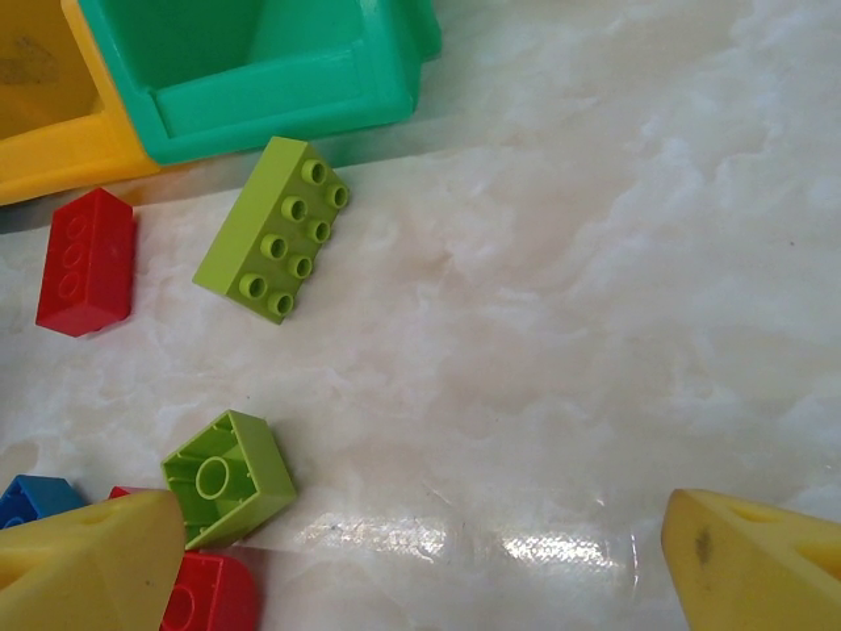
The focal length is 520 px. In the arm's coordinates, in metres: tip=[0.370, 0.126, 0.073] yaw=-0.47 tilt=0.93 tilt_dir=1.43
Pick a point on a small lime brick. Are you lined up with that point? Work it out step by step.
Small lime brick: pixel (230, 477)
Going straight down, the gripper lands at: (509, 527)
Gap right in the image: about -0.081 m
Gap up in the image: about 0.015 m
Image right, in the arm's axes = (cos(yaw), sin(yaw)) = (cos(-0.47), sin(-0.47)) = (0.892, -0.453)
Image up, in the arm's axes = (-sin(yaw), cos(yaw)) = (0.453, 0.892)
Move = gap right * image right + gap up * image up = -0.081 * (0.892, -0.453) + 0.015 * (0.453, 0.892) = (-0.065, 0.050) m
Target = tip + move = (0.370, 0.126) + (-0.065, 0.050) = (0.305, 0.176) m
Length of the move = sqrt((-0.065)^2 + 0.050^2) = 0.082 m
Lined up (within 0.02 m)? 0.082 >= 0.02, so no
